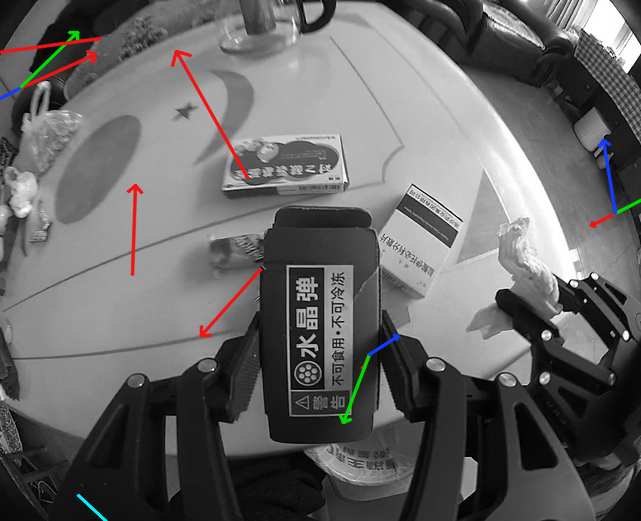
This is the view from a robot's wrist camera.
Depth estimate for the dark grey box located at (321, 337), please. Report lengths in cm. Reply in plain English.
Maybe 10.1 cm.
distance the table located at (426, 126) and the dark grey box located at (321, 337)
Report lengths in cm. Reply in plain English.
Roughly 28.2 cm in a straight line.
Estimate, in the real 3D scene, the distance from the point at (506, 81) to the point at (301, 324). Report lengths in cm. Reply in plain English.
Approximately 191.9 cm.
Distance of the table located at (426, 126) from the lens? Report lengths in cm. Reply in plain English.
Depth: 26.0 cm.
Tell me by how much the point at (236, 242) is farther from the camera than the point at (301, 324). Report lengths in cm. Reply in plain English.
It's 8.8 cm deeper.
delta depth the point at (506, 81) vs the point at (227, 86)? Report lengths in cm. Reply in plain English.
Around 72.1 cm, I think.
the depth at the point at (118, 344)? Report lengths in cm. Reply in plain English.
I'd estimate 19.1 cm.
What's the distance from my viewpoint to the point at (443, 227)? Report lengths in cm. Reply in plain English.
It's 20.3 cm away.
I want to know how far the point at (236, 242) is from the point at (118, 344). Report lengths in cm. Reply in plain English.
The distance is about 17.7 cm.
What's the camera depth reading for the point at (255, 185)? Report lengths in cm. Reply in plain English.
The point at (255, 185) sits about 21.1 cm away.
